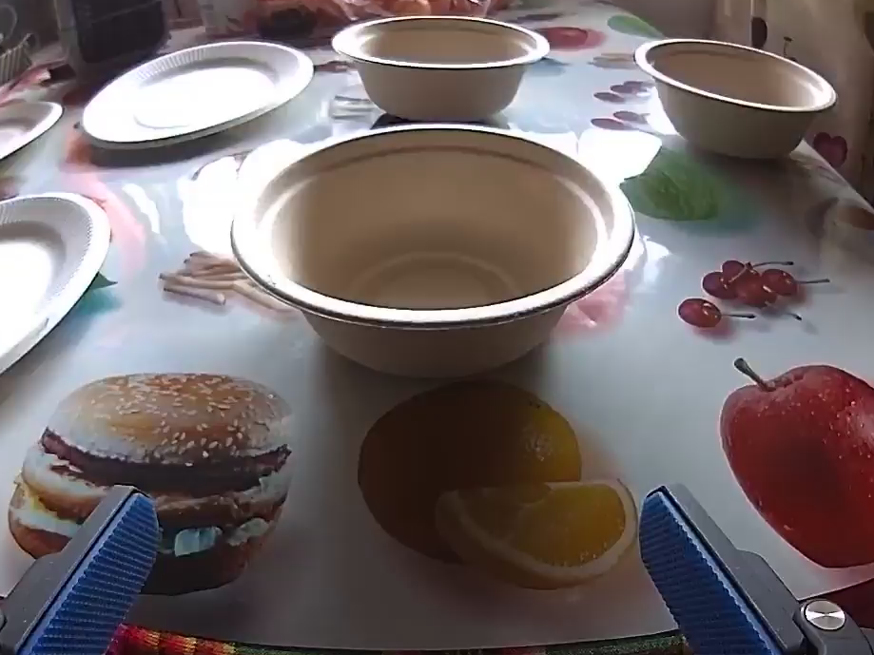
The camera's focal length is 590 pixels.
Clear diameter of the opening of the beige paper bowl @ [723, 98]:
4.5 in
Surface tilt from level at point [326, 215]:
57°
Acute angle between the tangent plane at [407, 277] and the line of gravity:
84°
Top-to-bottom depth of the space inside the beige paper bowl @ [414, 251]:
1.8 in
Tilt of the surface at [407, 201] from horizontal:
53°
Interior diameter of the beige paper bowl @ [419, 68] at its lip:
4.7 in
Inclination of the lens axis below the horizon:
43°
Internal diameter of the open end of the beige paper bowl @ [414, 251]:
4.8 in
